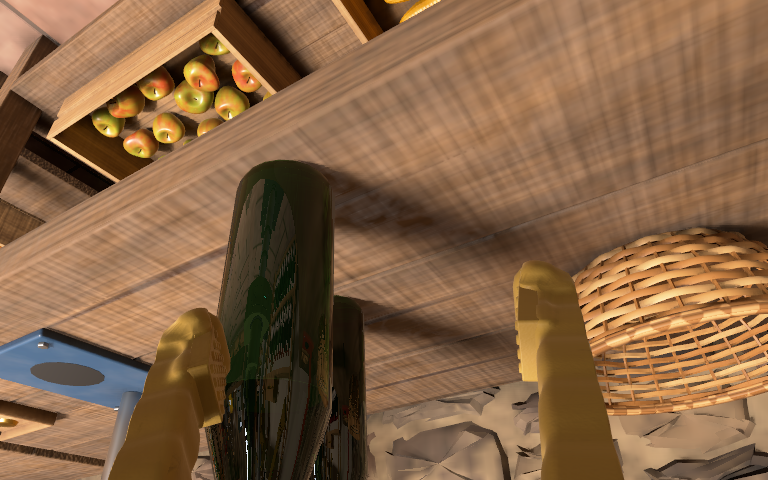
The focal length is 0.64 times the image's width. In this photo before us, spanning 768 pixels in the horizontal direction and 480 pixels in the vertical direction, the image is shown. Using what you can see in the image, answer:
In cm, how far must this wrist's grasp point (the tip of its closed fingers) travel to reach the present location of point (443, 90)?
19.5

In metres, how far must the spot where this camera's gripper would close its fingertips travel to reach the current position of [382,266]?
0.31

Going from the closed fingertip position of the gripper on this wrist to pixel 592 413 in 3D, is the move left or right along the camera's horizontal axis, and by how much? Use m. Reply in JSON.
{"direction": "right", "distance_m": 0.043}

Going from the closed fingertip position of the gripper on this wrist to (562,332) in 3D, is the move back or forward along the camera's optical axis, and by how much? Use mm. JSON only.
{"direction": "back", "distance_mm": 46}

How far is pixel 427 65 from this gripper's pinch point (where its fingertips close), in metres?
0.19

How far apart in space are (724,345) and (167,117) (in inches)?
42.08

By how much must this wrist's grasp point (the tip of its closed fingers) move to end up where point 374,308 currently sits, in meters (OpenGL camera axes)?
(-0.006, -0.050, -0.384)

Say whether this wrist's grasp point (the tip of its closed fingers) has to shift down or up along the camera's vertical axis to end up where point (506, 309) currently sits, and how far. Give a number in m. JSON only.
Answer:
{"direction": "down", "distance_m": 0.053}

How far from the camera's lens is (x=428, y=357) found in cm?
67.9

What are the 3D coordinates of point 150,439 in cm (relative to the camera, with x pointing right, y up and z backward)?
(-4.9, -4.2, -10.5)

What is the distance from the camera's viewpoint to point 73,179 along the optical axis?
1306 mm

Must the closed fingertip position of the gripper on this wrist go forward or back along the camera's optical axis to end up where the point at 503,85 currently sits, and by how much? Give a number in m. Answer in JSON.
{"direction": "forward", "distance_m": 0.145}

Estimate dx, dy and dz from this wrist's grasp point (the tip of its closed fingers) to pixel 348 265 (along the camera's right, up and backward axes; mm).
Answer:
(-29, 2, -309)

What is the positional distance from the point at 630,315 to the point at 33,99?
1216 mm

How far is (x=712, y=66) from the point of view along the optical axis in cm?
31.2

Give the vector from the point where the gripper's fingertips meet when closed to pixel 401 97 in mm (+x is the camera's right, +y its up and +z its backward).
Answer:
(16, 118, -149)

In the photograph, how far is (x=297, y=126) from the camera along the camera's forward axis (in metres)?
0.34

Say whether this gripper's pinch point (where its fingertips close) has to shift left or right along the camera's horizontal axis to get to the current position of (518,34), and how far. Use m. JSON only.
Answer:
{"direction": "right", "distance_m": 0.082}

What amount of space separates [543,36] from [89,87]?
1.03 m

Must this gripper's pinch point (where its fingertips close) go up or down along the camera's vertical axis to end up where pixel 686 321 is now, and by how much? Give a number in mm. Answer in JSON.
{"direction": "down", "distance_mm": 34}
